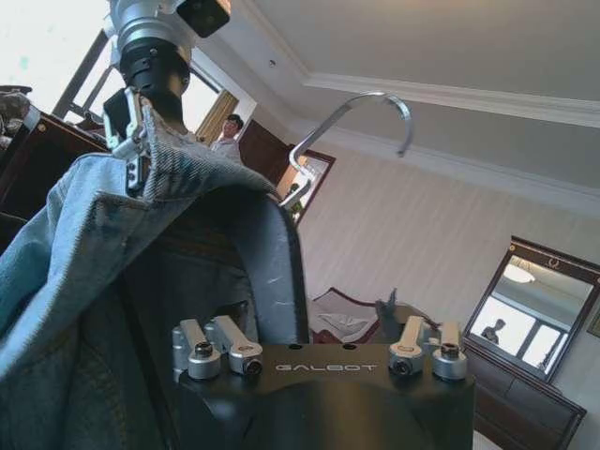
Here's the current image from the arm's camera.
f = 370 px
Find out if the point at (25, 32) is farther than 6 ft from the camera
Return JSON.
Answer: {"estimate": true}
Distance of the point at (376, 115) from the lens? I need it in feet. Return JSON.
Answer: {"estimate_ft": 12.7}
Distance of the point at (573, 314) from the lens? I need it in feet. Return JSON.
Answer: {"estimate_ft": 9.2}
